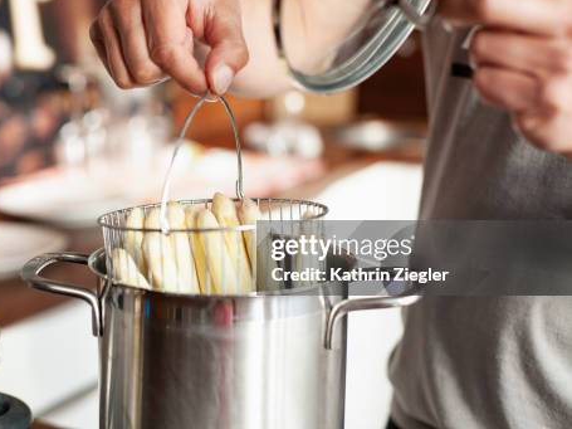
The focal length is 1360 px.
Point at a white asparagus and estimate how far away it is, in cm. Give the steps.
Pixel: (199, 250)
Edges: (190, 206), (206, 293)
Apparent span = √((206 - 190)² + (293 - 206)²) = 88 px
True span ≈ 5.5 cm
Distance from the camera = focal length × true span / apparent span = 1360 × 5.5 / 88 = 85.0 cm
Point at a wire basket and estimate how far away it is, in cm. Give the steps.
Pixel: (204, 237)
Edges: (106, 249), (322, 219)
Apparent span = √((322 - 106)² + (249 - 219)²) = 218 px
True span ≈ 13.7 cm
Distance from the camera = focal length × true span / apparent span = 1360 × 13.7 / 218 = 85.5 cm
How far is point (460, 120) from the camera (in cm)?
113.6
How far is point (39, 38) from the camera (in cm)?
243.4
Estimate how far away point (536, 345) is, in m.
1.039
